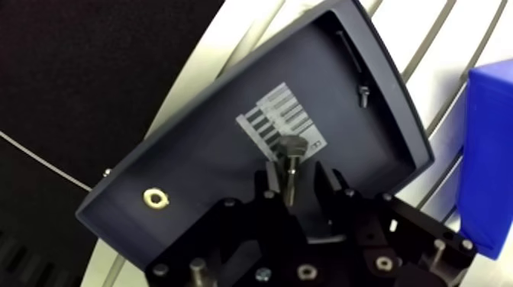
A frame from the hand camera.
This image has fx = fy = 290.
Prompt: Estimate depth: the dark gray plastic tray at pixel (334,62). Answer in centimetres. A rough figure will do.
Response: ~16 cm.

